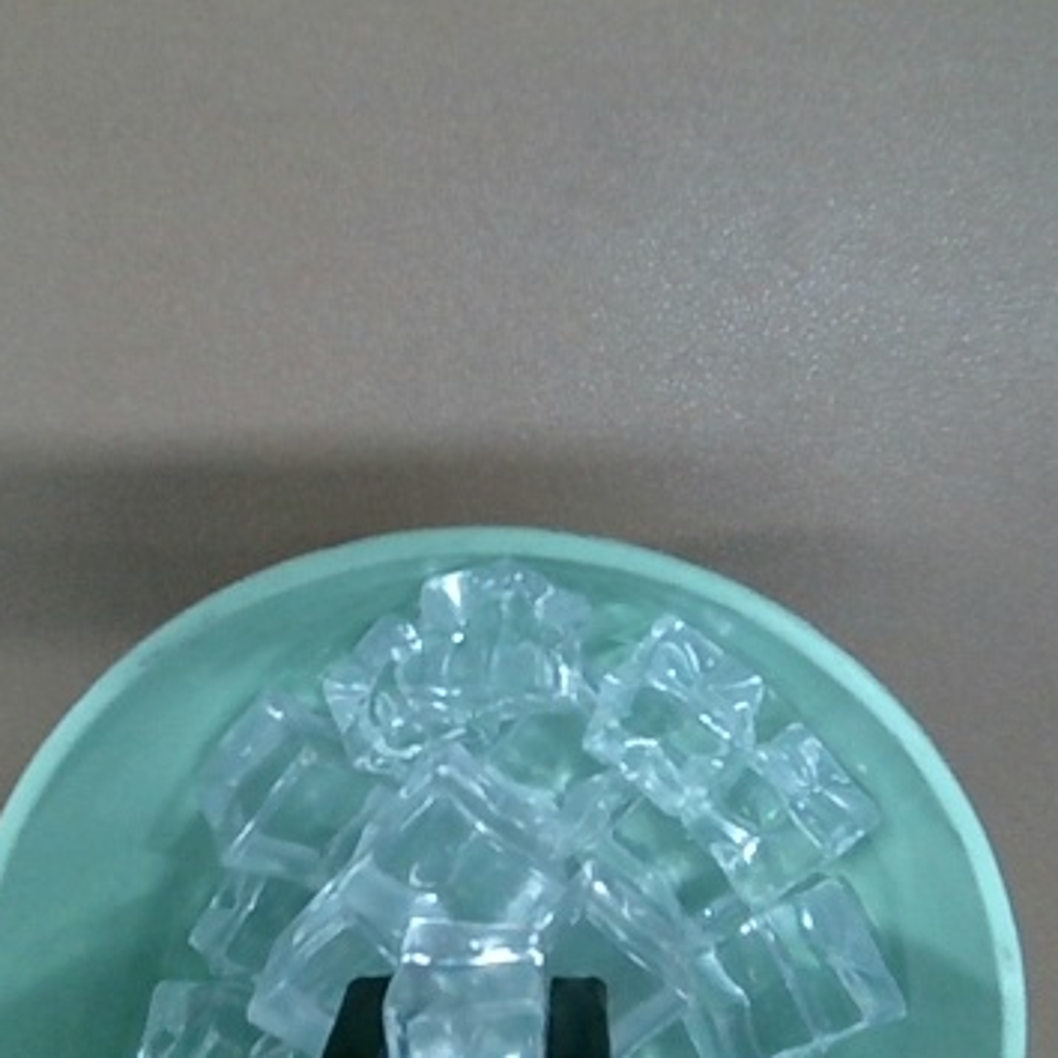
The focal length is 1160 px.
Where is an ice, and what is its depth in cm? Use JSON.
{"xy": [673, 721], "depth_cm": 16.6}
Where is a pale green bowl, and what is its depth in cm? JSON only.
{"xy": [82, 910], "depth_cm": 16.2}
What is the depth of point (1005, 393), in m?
0.182
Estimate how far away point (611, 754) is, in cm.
16.7
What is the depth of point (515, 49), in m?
0.175
